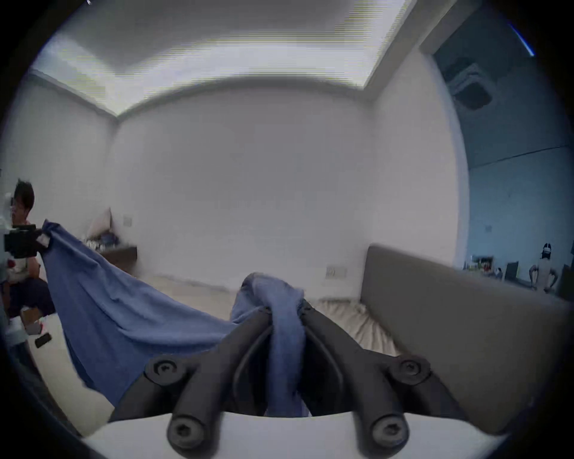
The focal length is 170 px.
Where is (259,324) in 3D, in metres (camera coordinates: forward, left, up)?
(0.081, 0.015, -0.050)

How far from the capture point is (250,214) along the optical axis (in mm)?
1343

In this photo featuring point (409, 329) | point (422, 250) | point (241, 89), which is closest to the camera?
point (409, 329)

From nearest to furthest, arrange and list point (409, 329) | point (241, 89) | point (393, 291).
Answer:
point (409, 329)
point (393, 291)
point (241, 89)

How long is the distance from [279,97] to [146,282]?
2077 mm

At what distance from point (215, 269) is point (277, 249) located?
56.9 cm

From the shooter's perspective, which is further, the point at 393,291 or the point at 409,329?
the point at 393,291

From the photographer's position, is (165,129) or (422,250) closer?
(422,250)

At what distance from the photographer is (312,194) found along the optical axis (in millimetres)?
1329

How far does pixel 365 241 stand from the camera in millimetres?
1337

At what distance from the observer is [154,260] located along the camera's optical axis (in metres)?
1.373

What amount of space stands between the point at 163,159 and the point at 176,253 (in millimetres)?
951

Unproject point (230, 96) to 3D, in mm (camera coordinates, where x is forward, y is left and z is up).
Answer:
(1275, 557, 1308)

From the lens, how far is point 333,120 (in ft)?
4.223

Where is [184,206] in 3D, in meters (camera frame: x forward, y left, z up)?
(1.346, 0.926, 0.207)

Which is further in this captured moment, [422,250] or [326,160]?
[326,160]

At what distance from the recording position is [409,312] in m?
0.653

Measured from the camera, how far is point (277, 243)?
1352 millimetres

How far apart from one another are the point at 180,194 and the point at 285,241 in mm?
1048

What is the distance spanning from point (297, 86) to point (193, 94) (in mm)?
1097

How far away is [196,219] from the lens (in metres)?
1.351

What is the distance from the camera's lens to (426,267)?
0.602 m

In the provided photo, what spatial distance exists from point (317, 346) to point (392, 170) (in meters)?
1.348
